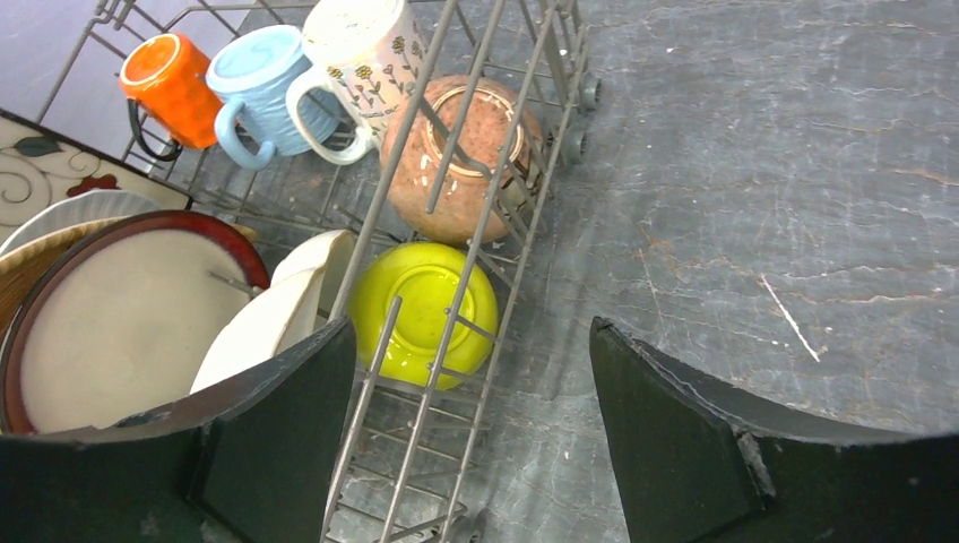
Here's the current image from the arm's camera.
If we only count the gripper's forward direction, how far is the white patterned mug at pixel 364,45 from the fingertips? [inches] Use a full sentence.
The along-axis distance from the fingertips to the white patterned mug at pixel 364,45 works out to 10.3 in.
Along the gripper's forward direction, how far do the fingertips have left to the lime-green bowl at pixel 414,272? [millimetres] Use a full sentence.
In the gripper's forward direction, the gap from the tips to the lime-green bowl at pixel 414,272 measures 121 mm.
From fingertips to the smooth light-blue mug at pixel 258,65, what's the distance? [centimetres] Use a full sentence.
The gap between the jaw tips and the smooth light-blue mug at pixel 258,65 is about 39.5 cm.
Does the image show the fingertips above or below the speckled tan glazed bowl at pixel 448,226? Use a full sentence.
The fingertips appear below the speckled tan glazed bowl at pixel 448,226 in the image.
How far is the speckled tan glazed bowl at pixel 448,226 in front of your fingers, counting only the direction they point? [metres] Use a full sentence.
For the fingertips to be even with the speckled tan glazed bowl at pixel 448,226, the arm must advance 0.163 m.
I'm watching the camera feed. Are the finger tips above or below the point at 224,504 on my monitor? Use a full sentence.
The finger tips appear above the point at 224,504 in the photo.
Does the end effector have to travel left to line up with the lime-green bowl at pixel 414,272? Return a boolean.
true
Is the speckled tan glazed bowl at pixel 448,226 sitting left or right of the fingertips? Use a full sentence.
Measured against the claw, the speckled tan glazed bowl at pixel 448,226 lies left.
